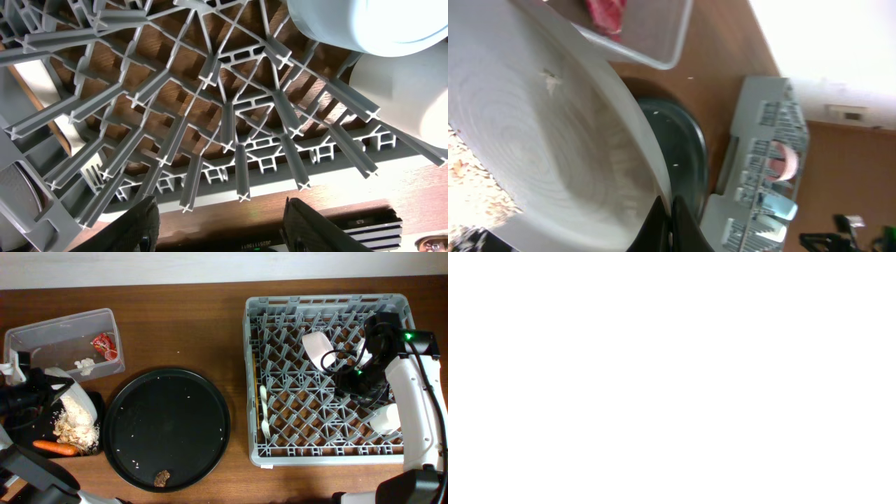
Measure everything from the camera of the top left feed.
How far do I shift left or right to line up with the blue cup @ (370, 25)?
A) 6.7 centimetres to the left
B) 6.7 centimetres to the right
B
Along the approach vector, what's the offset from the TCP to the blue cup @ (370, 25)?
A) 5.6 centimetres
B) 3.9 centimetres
B
